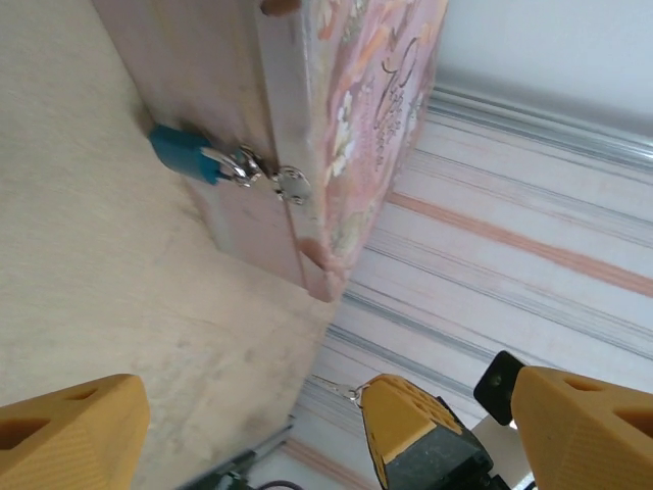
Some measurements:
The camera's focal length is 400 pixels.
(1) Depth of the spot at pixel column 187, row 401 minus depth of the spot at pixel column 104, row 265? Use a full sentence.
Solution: The extra depth of the spot at pixel column 187, row 401 over the spot at pixel column 104, row 265 is 0.13 metres.
